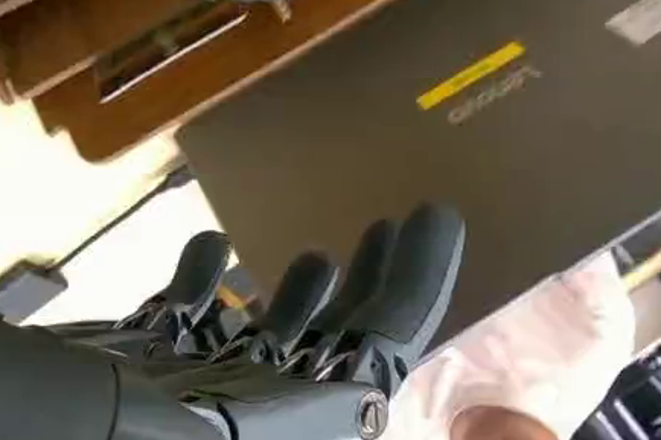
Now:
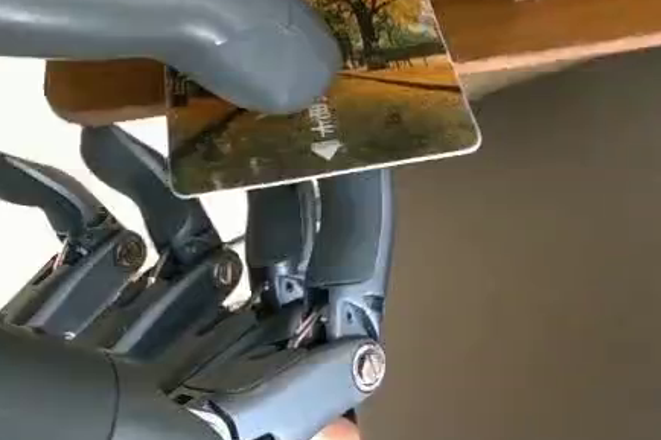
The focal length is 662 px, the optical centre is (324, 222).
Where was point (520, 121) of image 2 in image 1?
[303, 86]
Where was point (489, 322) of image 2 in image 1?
[320, 214]
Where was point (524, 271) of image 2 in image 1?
[334, 179]
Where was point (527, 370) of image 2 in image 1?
[347, 234]
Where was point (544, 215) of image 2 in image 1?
[338, 142]
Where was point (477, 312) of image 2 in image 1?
[312, 210]
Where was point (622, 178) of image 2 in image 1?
[379, 108]
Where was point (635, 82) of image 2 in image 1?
[378, 42]
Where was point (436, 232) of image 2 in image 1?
[275, 169]
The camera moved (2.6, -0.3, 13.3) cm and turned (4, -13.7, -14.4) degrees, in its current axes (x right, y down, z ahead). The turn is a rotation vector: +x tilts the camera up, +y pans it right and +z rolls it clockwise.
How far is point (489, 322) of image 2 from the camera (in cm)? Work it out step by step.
Match in image 1: (320, 214)
Lens distortion: small
Corrected for the turn = (320, 214) rotated by (-4, 13.7, 14.4) degrees = (476, 280)
Shift in y = 280 - 322 = -42 px
Pixels from centre = 280 - 222 = 58 px
Depth = (focal length * move down - pixels from centre * move ahead) / shift = (662 * (-0.3) - 58 * 13.3) / (-42) = (-198.6 - 771.4) / (-42) = -970 / (-42) = 23.1 cm
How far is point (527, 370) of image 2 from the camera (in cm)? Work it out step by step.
Match in image 1: (347, 234)
Lens distortion: small
Corrected for the turn = (347, 234) rotated by (-4, 13.7, 14.4) degrees = (499, 307)
Shift in y = 307 - 370 = -63 px
Pixels from centre = 307 - 222 = 85 px
Depth = (focal length * move down - pixels from centre * move ahead) / shift = (662 * (-0.3) - 85 * 13.3) / (-63) = (-198.6 - 1130.5) / (-63) = -1329.1 / (-63) = 21.1 cm
